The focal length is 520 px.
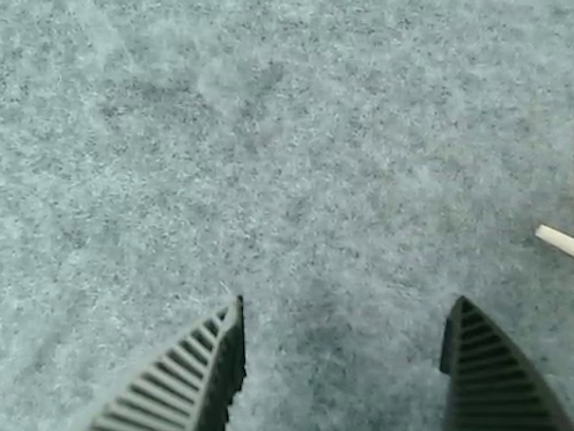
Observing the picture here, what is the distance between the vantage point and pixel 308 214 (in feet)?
0.504

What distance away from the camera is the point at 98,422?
84mm

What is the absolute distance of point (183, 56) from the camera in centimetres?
16.6

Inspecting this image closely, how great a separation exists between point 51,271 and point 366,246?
0.089m

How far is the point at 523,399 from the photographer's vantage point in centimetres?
8.8

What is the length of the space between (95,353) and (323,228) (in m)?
0.071

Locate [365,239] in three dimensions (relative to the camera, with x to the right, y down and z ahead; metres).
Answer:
(0.023, 0.007, 0.152)

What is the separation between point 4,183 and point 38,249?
0.023 meters

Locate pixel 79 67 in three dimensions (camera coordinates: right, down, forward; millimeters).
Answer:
(-64, -46, 164)

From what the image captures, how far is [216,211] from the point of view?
0.153m

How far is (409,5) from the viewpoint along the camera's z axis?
17.3 cm

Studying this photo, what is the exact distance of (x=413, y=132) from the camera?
0.526 ft

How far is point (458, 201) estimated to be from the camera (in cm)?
15.4

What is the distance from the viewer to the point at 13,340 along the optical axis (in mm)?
143

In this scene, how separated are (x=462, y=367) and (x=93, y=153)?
0.386 ft

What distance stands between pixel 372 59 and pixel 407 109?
0.020 metres

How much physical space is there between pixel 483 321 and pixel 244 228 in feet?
0.231

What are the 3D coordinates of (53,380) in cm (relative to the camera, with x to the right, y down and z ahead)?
(-6.2, 4.4, 14.0)
